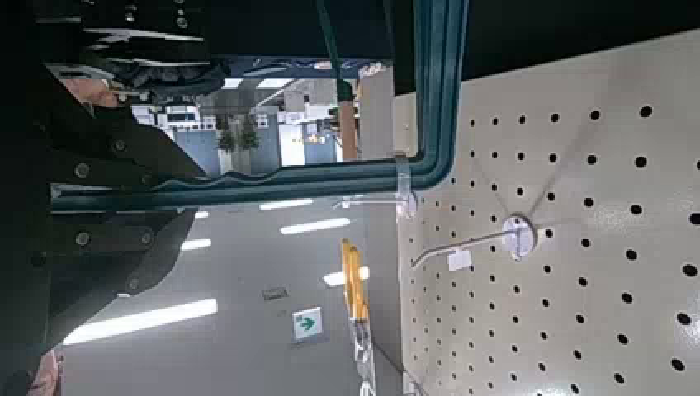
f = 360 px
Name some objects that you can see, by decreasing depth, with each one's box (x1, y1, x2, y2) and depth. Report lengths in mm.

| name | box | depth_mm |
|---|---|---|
| metal pegboard hook | [411, 214, 537, 269] | 296 |
| white pegboard | [400, 31, 700, 396] | 228 |

